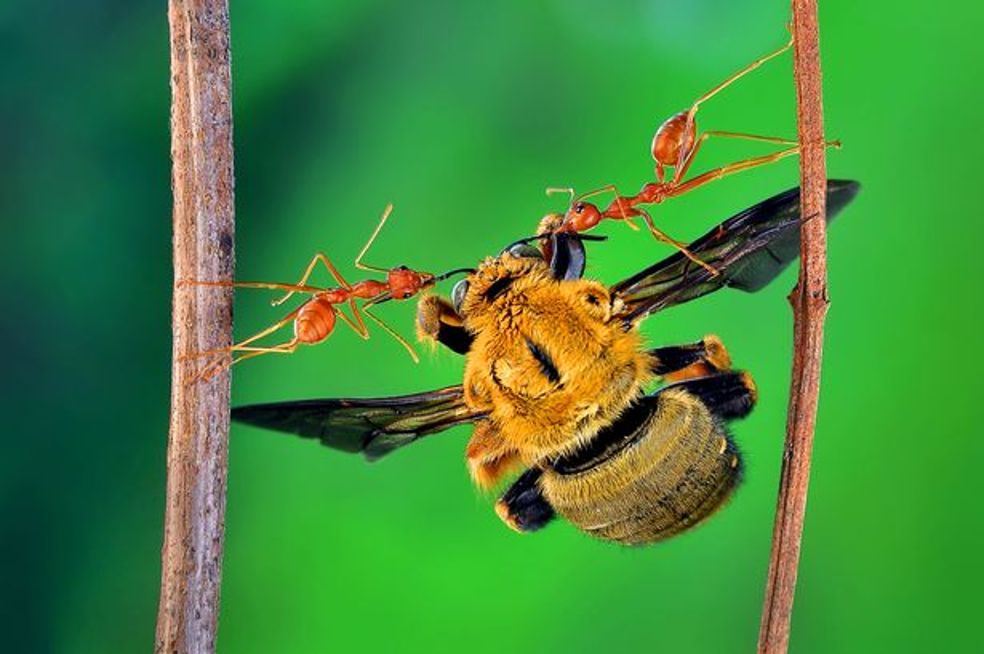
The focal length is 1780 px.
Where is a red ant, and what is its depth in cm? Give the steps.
Location: (674, 155)
Edges: (540, 232), (792, 40)
Apparent size = √((792 − 540)² + (232 − 40)²) = 317 px
Physical size ≈ 2.1 cm
Distance = focal length × physical size / apparent size = 1780 × 2.1 / 317 = 11.8 cm
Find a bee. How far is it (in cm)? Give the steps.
Location: (583, 382)
Edges: (232, 416), (856, 191)
Apparent size = √((856 − 232)² + (416 − 191)²) = 663 px
Physical size ≈ 4.0 cm
Distance = focal length × physical size / apparent size = 1780 × 4.0 / 663 = 10.7 cm
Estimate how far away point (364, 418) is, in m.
0.111
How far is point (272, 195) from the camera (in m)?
0.133
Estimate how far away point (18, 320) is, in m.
0.131
